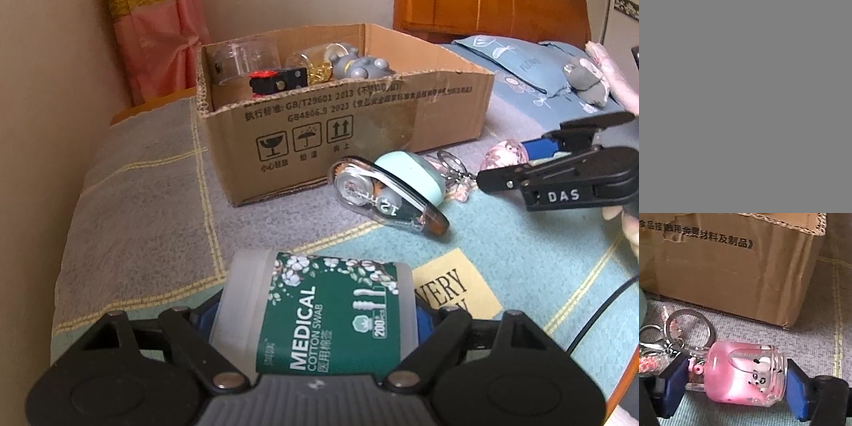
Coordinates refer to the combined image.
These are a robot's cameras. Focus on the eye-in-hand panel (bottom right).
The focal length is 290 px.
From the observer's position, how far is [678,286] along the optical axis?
18.5 cm

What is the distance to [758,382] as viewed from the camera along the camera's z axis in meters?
0.123

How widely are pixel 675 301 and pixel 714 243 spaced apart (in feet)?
0.209

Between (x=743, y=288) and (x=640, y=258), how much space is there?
0.228 feet

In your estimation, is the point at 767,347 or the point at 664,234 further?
the point at 664,234

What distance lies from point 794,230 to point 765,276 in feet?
0.112

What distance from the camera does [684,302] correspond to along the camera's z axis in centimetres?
20.1

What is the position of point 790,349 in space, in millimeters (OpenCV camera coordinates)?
(29, 20, 187)

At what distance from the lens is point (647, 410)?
74mm

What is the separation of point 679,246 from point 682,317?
2.05 inches

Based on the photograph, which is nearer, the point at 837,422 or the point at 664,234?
the point at 837,422

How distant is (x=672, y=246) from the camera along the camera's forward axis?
162 mm

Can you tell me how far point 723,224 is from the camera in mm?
145

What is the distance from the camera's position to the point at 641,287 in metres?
0.195

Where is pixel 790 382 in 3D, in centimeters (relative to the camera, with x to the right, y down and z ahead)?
(1.8, 2.6, 11.6)

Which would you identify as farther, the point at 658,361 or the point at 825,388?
the point at 658,361

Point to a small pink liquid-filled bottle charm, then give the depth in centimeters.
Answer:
[745, 375], 12.3 centimeters

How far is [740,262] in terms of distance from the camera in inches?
6.29
